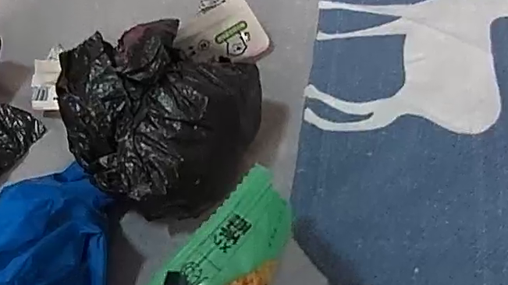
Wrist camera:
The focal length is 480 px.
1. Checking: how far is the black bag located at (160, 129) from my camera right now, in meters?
Around 0.167 m.
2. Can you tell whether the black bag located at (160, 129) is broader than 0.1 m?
no
